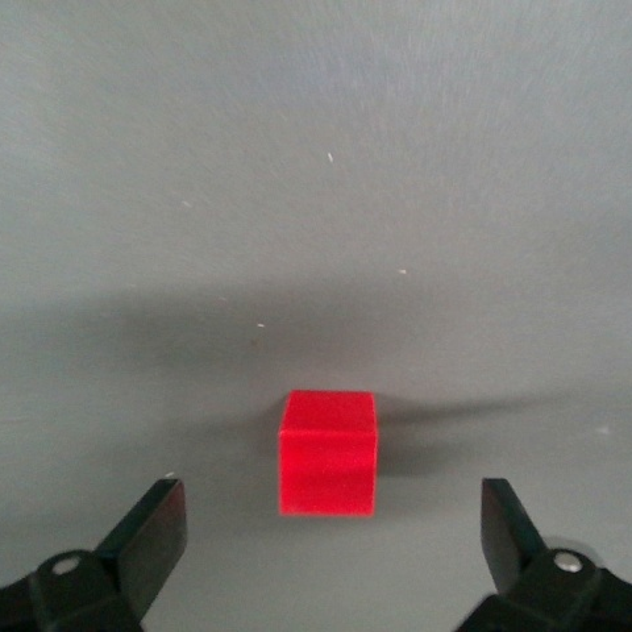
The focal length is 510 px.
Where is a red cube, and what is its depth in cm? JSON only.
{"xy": [328, 431], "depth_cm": 17.5}
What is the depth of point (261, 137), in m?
0.185
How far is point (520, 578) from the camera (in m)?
0.100
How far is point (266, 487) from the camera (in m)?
0.222
